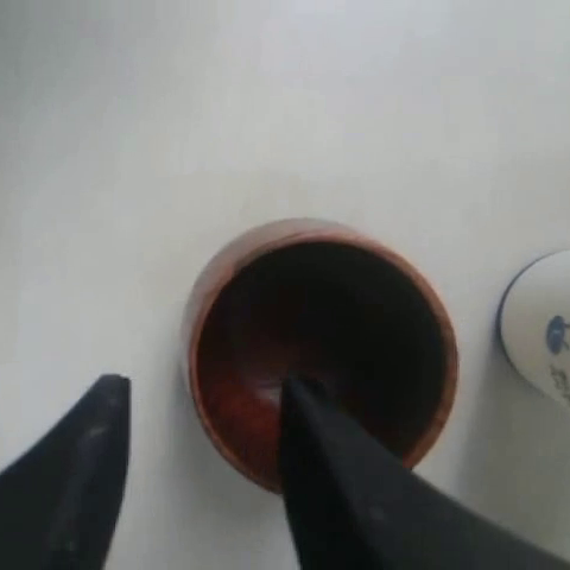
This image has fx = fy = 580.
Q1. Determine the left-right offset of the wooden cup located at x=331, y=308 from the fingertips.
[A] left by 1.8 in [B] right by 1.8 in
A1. B

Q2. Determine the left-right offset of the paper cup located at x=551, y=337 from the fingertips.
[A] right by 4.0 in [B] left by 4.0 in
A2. A

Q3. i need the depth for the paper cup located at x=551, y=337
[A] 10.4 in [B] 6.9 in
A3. B

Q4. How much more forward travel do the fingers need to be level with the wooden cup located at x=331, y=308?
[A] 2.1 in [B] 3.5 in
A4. B

